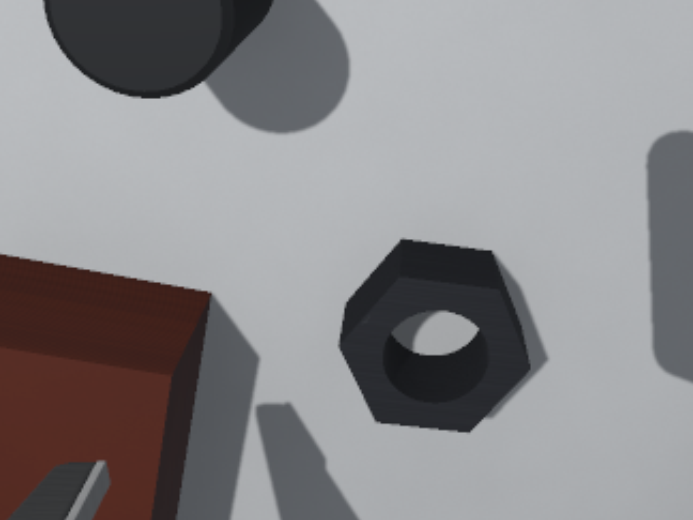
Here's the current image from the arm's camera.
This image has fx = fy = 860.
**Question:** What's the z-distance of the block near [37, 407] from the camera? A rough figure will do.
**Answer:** 6 in

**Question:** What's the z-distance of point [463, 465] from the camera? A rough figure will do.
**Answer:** 8 in

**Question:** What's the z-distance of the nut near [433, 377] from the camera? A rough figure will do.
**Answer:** 7 in

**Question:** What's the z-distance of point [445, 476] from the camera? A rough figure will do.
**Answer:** 8 in

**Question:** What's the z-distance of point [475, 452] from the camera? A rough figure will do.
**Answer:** 8 in

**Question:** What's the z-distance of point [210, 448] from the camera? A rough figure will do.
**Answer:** 8 in

